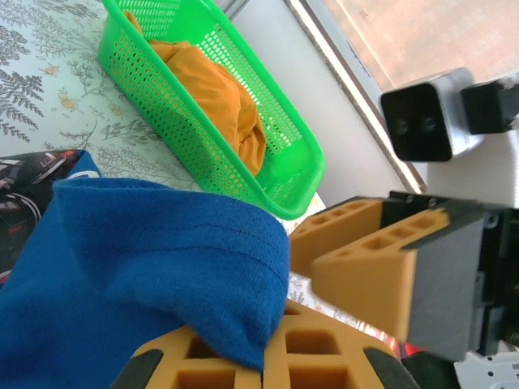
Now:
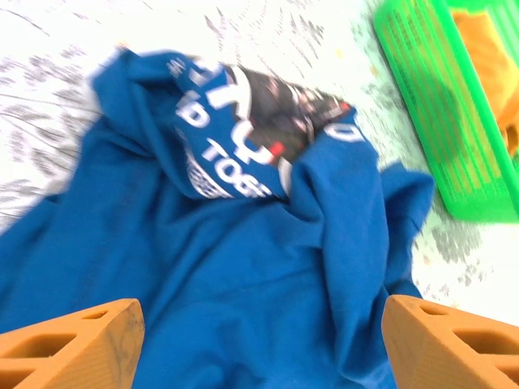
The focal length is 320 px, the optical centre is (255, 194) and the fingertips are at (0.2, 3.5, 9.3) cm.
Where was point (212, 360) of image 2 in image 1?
out of view
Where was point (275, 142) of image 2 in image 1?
out of view
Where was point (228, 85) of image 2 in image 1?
out of view
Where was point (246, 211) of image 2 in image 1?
out of view
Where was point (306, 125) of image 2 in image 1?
[15, 201]
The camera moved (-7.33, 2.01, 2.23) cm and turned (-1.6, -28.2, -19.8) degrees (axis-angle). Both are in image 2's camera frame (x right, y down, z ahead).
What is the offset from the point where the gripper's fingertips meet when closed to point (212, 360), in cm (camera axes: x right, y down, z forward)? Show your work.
Same point in image 1: out of view, so can't triangulate
Depth ≈ 19.3 cm
Right of the camera = (x − centre x) × depth ÷ focal length = (212 − 255) × 19.3 ÷ 320 = -2.6 cm
Down from the camera = (y − centre y) × depth ÷ focal length = (360 − 194) × 19.3 ÷ 320 = 10.0 cm
From the fingertips = (right, down, depth) − fingertips = (-2.6, 10.0, 19.3) − (0.2, 3.5, 9.3) = (-2.8, 6.5, 10.0) cm
Is that point where the fingertips would close? no
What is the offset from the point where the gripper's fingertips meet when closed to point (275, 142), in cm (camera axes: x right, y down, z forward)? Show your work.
Same point in image 1: out of view, so can't triangulate
Depth ≈ 21.3 cm
Right of the camera = (x − centre x) × depth ÷ focal length = (275 − 255) × 21.3 ÷ 320 = 1.3 cm
Down from the camera = (y − centre y) × depth ÷ focal length = (142 − 194) × 21.3 ÷ 320 = -3.5 cm
From the fingertips = (right, down, depth) − fingertips = (1.3, -3.5, 21.3) − (0.2, 3.5, 9.3) = (1.1, -7.0, 12.0) cm
Is that point where the fingertips would close? no
